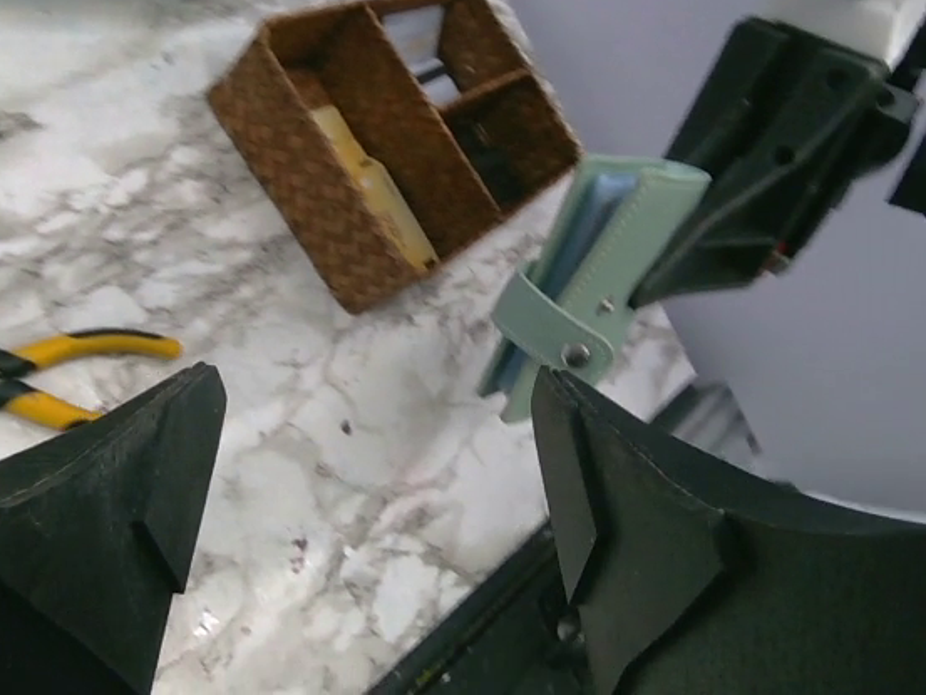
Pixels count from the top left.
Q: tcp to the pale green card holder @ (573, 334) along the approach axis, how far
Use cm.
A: Around 5.5 centimeters forward.
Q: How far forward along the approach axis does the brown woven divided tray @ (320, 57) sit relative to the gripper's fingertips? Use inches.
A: About 15.4 inches along the axis.
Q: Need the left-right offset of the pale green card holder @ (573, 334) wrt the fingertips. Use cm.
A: It's 6.4 centimeters right.
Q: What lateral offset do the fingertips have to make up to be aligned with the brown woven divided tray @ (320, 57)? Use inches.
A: Looks like 2.3 inches left.
